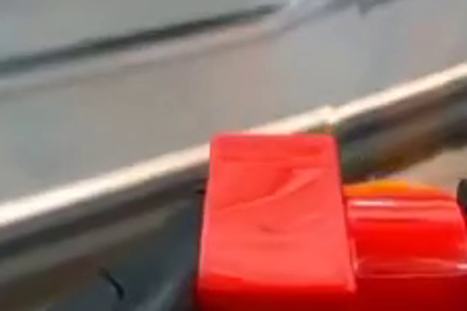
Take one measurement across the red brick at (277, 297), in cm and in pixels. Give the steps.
True size: about 1.8 cm
Endpoints: (200, 297), (352, 297)
Size in pixels = 352 - 200 = 152 px
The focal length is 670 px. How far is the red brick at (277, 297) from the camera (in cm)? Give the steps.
Distance from the camera = focal length * true size / size in pixels = 670 * 1.8 / 152 = 7.9 cm
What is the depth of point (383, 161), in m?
0.26
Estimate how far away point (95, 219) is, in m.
0.20
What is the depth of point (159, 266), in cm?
7.6
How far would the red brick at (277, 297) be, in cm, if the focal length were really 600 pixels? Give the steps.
Distance from the camera = focal length * true size / size in pixels = 600 * 1.8 / 152 = 7.1 cm
